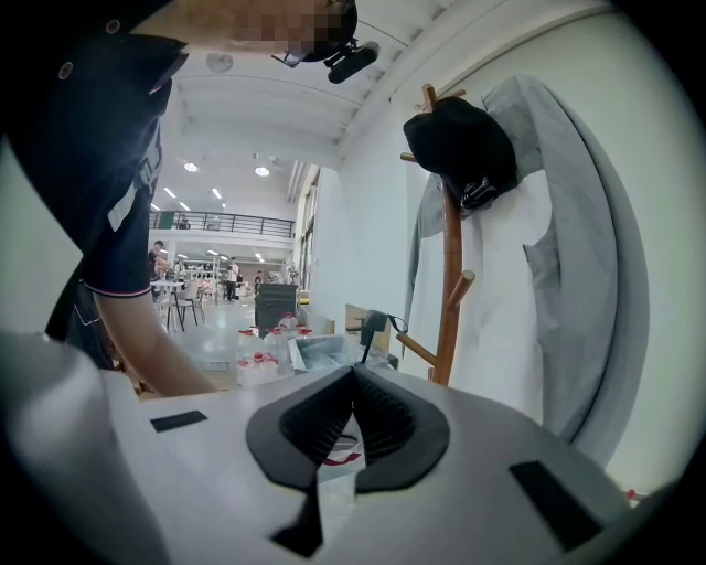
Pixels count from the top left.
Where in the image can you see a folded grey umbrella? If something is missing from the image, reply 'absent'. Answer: absent
So is pixel [348, 284] further from the camera than 65 cm, would you say? (Y/N) Answer: Y
Find a black cap and give the pixel. If something is missing from the image, reply 'absent'. Answer: [462, 145]
closer one? pixel [334, 223] / pixel [359, 319] Answer: Pixel [359, 319]
